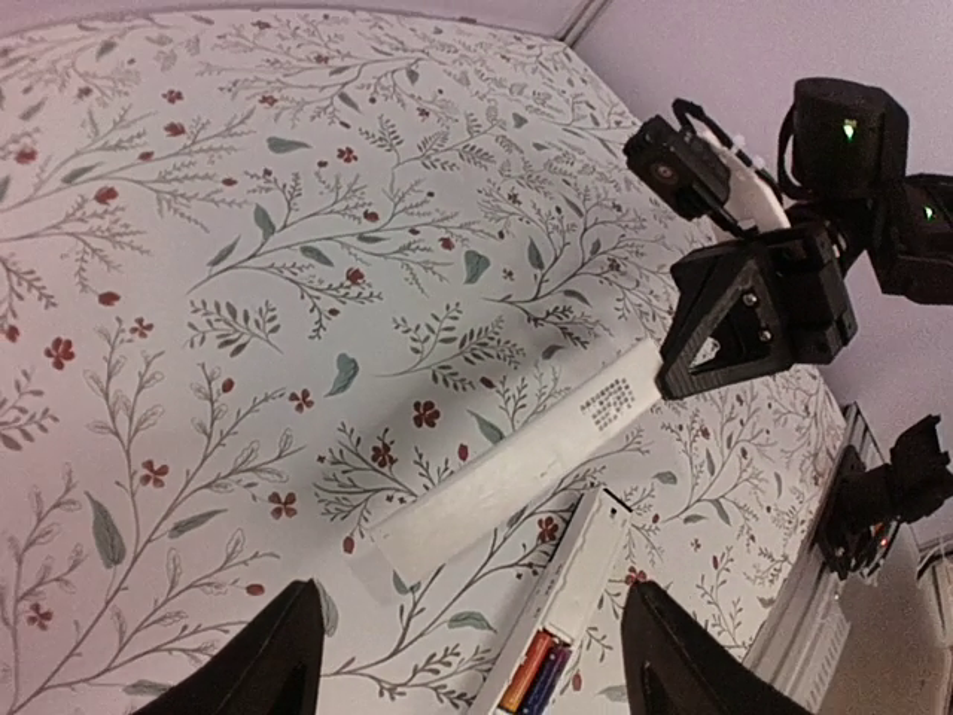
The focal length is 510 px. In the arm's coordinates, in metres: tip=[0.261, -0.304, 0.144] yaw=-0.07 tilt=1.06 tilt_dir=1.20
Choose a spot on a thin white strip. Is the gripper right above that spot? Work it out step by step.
Thin white strip: pixel (448, 520)
Going straight down, the gripper lands at: (324, 616)
Error right in the image ≈ 0.027 m
Error up in the image ≈ 0.037 m
Image right, in the arm's axes = (cos(yaw), sin(yaw)) = (cos(-0.07), sin(-0.07)) = (0.998, -0.070)
Image up, in the arm's axes = (-sin(yaw), cos(yaw)) = (0.070, 0.998)
Move = error right · image right + error up · image up = 0.027 · (0.998, -0.070) + 0.037 · (0.070, 0.998) = (0.030, 0.035) m
Target = tip + move = (0.261, -0.304) + (0.030, 0.035) = (0.291, -0.269) m
Length of the move = √(0.030² + 0.035²) = 0.046 m
Lined up (within 0.02 m)? 0.046 ≥ 0.02, so no
